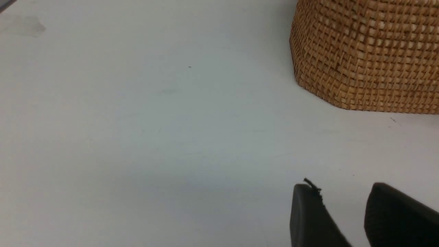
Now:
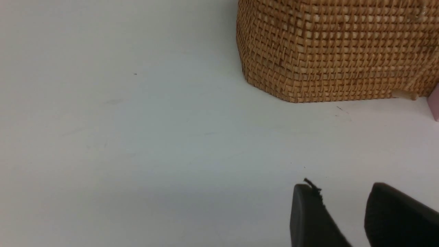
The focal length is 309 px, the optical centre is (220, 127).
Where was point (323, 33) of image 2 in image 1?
[387, 41]
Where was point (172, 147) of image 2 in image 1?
[221, 140]
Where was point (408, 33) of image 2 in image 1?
out of view
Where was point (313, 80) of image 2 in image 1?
[370, 88]
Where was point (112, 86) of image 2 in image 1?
[167, 76]
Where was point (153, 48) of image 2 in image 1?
[208, 44]
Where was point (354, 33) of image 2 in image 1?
[419, 44]
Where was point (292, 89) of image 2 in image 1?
[345, 95]
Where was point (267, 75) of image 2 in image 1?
[320, 79]
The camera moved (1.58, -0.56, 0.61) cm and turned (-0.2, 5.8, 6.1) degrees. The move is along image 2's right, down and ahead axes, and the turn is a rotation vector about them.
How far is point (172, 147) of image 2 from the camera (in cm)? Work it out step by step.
In image 1: (221, 140)
Lens distortion: small
Corrected for the turn = (221, 140) rotated by (0.2, -5.8, -6.1) degrees = (191, 140)
Disparity in x = 191 - 172 = 19 px
Pixels from centre = 191 - 220 = -29 px
Depth = (focal length * move right - pixels from centre * move ahead) / disparity = (309 * 1.58 - (-29) * 0.61) / 19 = (488.22 - (-17.69)) / 19 = 505.91 / 19 = 26.6 cm
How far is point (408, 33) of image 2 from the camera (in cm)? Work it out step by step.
In image 1: out of view, so can't triangulate
Estimated depth ≈ 28.0 cm
